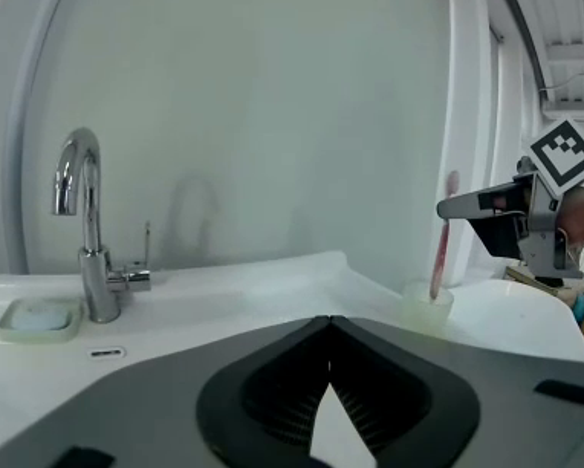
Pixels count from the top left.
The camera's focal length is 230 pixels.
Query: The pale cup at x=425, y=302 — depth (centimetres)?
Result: 30.8 cm.
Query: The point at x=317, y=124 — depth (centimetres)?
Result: 61.8 cm.
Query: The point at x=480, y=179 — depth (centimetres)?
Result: 98.7 cm.
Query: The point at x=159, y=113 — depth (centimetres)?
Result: 42.9 cm.
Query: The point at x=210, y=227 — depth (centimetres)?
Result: 55.5 cm.
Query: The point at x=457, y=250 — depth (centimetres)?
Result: 104.9 cm.
